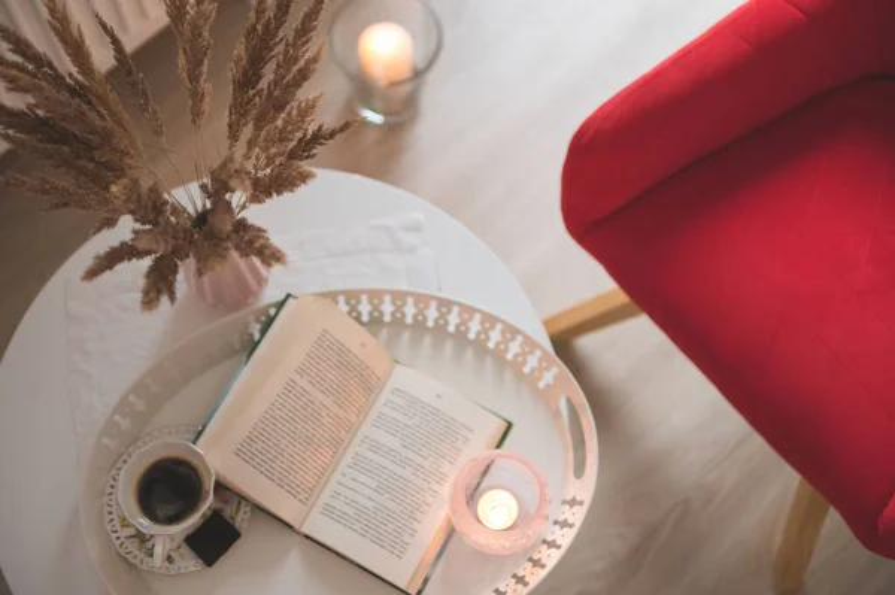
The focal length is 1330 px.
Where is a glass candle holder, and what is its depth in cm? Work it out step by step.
Position in the image: (500, 503)
Edges: (472, 460), (527, 546)
Apparent size = sqrt((527 - 472)^2 + (546 - 460)^2) = 102 px
Actual size ≈ 9.4 cm
Depth = focal length * actual size / apparent size = 1330 * 9.4 / 102 = 122.6 cm
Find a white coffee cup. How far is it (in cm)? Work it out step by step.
Position in the image: (133, 489)
Edges: (152, 562), (175, 440)
Apparent size = sqrt((175 - 152)^2 + (562 - 440)^2) = 124 px
Actual size ≈ 11.1 cm
Depth = focal length * actual size / apparent size = 1330 * 11.1 / 124 = 119.1 cm
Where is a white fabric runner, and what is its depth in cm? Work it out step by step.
Position in the image: (146, 336)
Edges: (69, 360), (424, 231)
Apparent size = sqrt((424 - 69)^2 + (360 - 231)^2) = 378 px
Actual size ≈ 38.2 cm
Depth = focal length * actual size / apparent size = 1330 * 38.2 / 378 = 134.4 cm
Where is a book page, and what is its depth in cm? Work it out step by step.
Position in the image: (296, 406)
Edges: (248, 495), (343, 313)
Apparent size = sqrt((343 - 248)^2 + (495 - 313)^2) = 205 px
Actual size ≈ 19.2 cm
Depth = focal length * actual size / apparent size = 1330 * 19.2 / 205 = 124.6 cm
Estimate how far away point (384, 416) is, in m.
1.258
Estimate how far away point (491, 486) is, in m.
1.239
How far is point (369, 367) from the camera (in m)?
1.265
